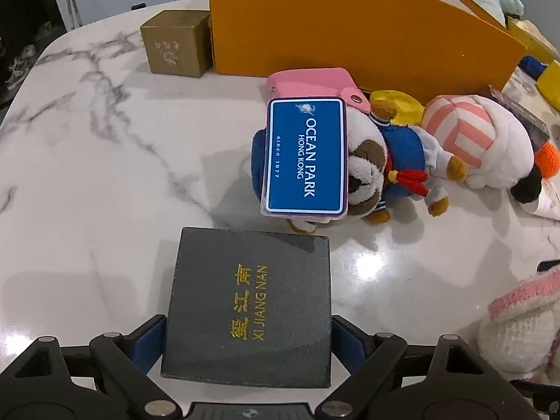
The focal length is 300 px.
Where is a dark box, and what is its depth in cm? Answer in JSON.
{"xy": [249, 309], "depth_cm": 12.8}
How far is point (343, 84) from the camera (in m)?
0.219
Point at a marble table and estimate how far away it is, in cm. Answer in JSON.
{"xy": [68, 180], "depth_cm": 20.3}
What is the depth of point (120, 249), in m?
0.179
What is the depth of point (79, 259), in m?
0.176
